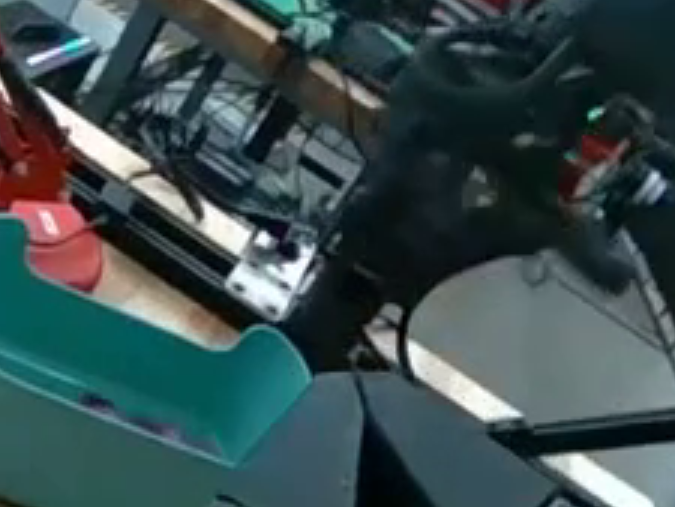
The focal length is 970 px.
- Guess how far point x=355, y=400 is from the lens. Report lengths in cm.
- 9.7 cm
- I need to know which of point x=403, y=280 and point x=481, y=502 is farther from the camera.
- Point x=403, y=280
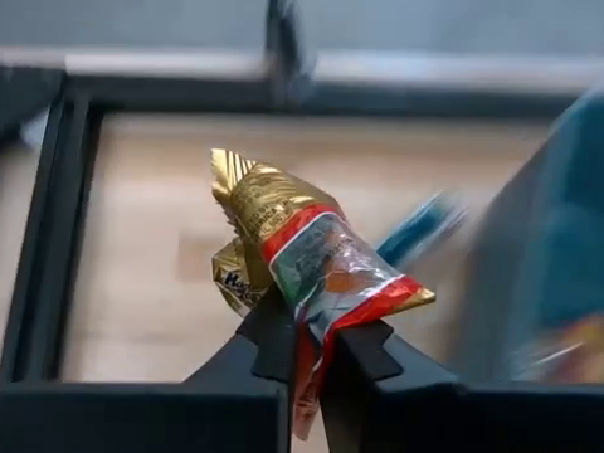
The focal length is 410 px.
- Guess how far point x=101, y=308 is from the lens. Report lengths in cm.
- 19.5 cm
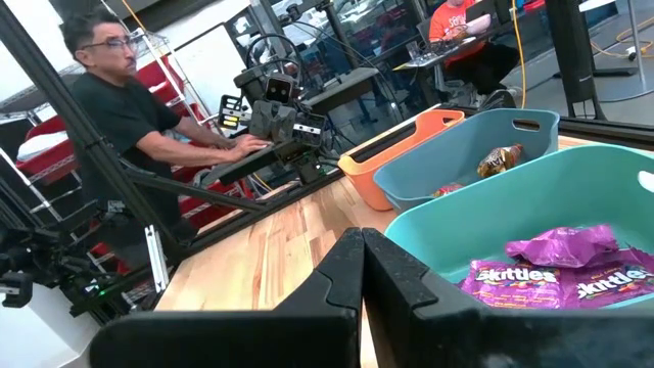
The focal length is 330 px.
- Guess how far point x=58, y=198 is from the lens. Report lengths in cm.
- 241.5 cm
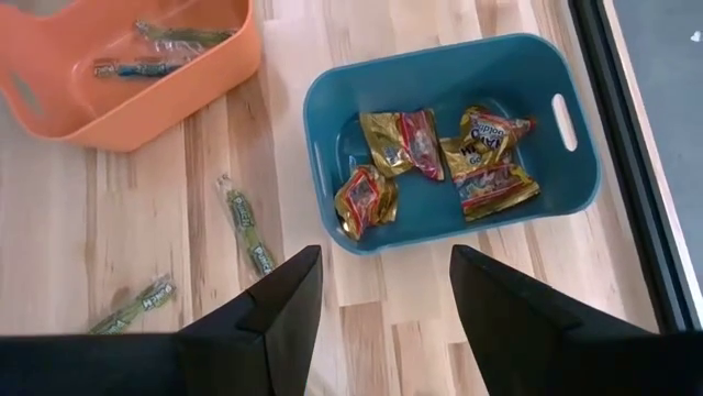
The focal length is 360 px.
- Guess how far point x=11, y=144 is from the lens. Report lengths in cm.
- 35.6 cm
